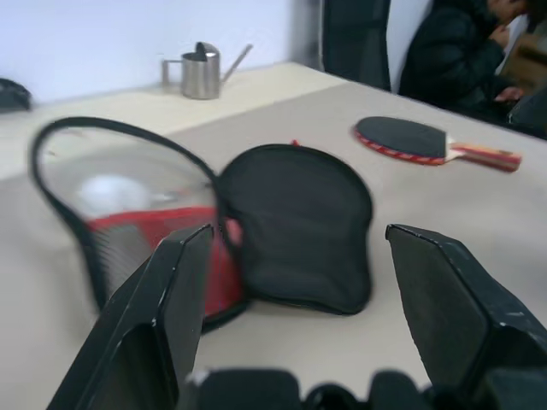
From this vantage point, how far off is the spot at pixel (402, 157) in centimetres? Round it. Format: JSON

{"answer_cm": 53}

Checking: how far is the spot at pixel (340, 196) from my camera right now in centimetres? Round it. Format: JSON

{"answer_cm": 42}

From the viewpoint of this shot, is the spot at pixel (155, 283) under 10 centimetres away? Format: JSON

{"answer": true}

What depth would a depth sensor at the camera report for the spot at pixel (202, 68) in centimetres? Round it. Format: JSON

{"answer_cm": 69}

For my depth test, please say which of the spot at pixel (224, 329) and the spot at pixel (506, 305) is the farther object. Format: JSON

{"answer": "spot at pixel (224, 329)"}

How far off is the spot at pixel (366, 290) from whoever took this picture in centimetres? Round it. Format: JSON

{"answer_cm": 30}

